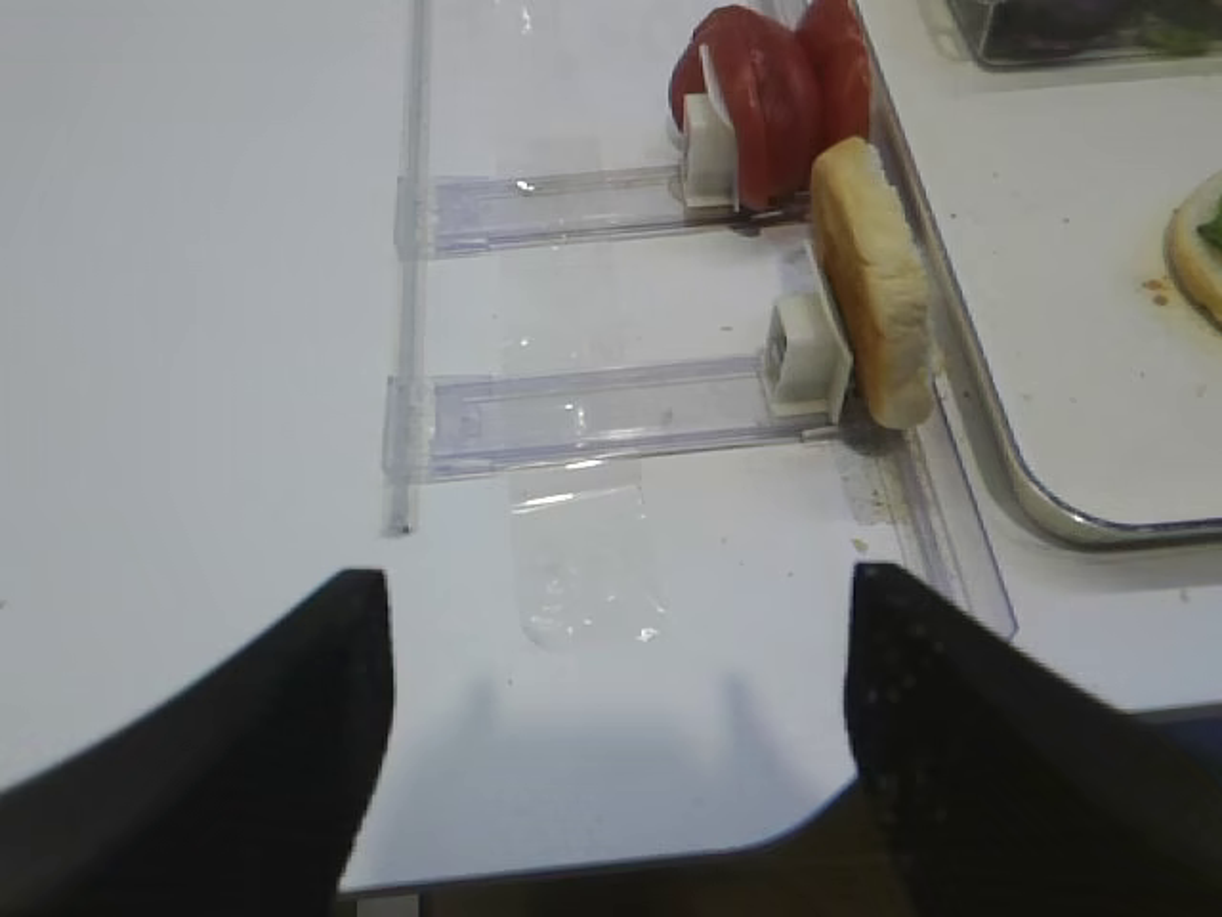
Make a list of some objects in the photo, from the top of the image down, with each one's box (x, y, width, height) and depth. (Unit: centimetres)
1. clear plastic container: [386, 0, 628, 634]; 35.4 cm
2. red tomato slice: [798, 0, 75, 147]; 33.9 cm
3. white tray: [863, 0, 359, 544]; 37.3 cm
4. red tomato slice: [670, 6, 153, 204]; 33.1 cm
5. bread slice: [811, 138, 123, 292]; 25.3 cm

